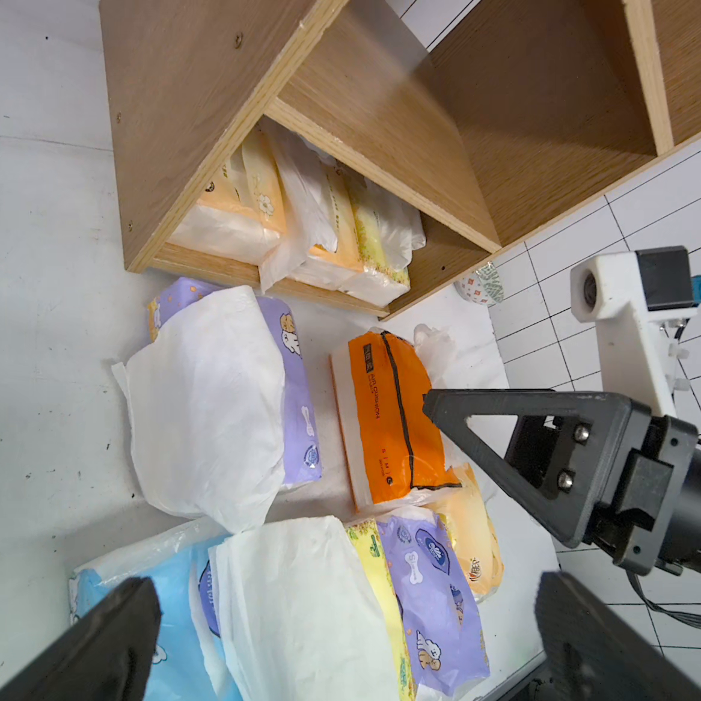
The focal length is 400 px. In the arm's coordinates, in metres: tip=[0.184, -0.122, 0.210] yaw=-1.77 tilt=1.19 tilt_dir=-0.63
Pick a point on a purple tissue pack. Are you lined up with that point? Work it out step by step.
Purple tissue pack: pixel (302, 448)
Where the gripper would land if lowered straight down: (61, 606)
Offset right in the image: about 0.106 m
Offset up in the image: about 0.091 m
Image right, in the arm's axes = (cos(yaw), sin(yaw)) = (cos(-1.77), sin(-1.77)) = (-0.198, -0.980)
Image up, in the arm's axes = (-sin(yaw), cos(yaw)) = (0.980, -0.198)
Move = offset right * image right + offset up * image up = 0.106 * (-0.198, -0.980) + 0.091 * (0.980, -0.198) = (0.068, -0.122) m
Target = tip + move = (0.184, -0.122) + (0.068, -0.122) = (0.252, -0.244) m
Distance to move = sqrt(0.068^2 + (-0.122)^2) = 0.140 m
Lined up (within 0.02 m)? 0.140 >= 0.02, so no
